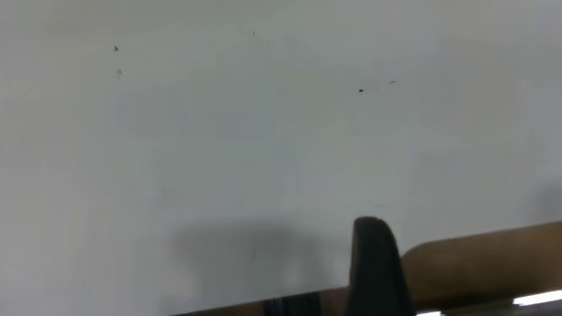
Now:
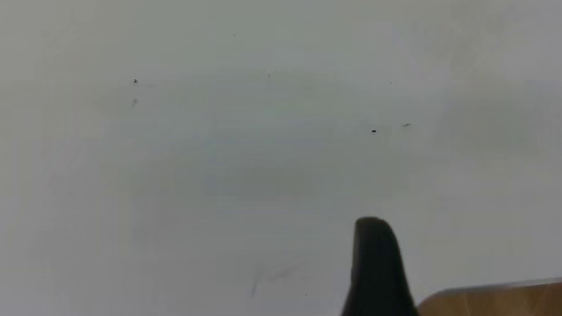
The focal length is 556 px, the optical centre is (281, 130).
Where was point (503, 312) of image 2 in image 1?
[474, 258]
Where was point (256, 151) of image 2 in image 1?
[245, 122]
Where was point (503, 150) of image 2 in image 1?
[484, 105]
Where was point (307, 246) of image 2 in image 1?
[299, 213]
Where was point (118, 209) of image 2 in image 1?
[120, 189]
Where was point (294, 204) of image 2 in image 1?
[285, 173]
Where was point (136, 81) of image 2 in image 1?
[116, 48]
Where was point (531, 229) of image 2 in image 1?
[504, 183]
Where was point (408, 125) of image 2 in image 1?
[393, 84]
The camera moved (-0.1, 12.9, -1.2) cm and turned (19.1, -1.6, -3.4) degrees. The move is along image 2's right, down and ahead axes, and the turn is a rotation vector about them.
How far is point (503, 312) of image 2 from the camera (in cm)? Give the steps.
In image 1: (474, 258)
Lens distortion: small
With the camera's turn undone = (474, 258) rotated by (-19.1, 1.6, 3.4) degrees = (508, 496)
Parallax in y = 496 − 312 = 184 px
Pixels from centre = 496 − 130 = 366 px
Depth = (focal length × move down − pixels from centre × move ahead) ÷ parallax = (556 × 12.9 − 366 × (-1.2)) ÷ 184 = (7172.4 − (-439.2)) ÷ 184 = 7611.6 ÷ 184 = 41.4 cm
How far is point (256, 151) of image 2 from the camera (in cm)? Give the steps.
In image 1: (245, 122)
Lens distortion: small
With the camera's turn undone = (245, 122) rotated by (-19.1, 1.6, 3.4) degrees = (254, 312)
Parallax in y = 312 − 151 = 161 px
Pixels from centre = 312 − 130 = 182 px
Depth = (focal length × move down − pixels from centre × move ahead) ÷ parallax = (556 × 12.9 − 182 × (-1.2)) ÷ 161 = (7172.4 − (-218.4)) ÷ 161 = 7390.8 ÷ 161 = 45.9 cm
